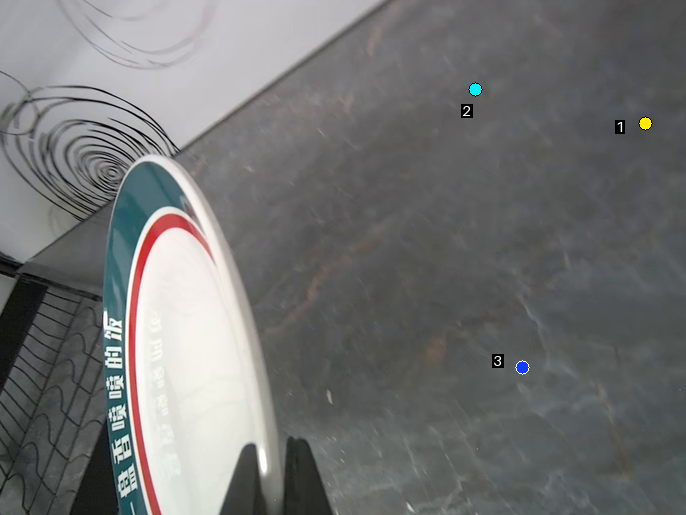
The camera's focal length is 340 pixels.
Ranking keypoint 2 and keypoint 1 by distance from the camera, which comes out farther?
Keypoint 2
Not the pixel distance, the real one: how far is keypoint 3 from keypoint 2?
20.8 cm
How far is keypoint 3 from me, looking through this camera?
23.3 cm
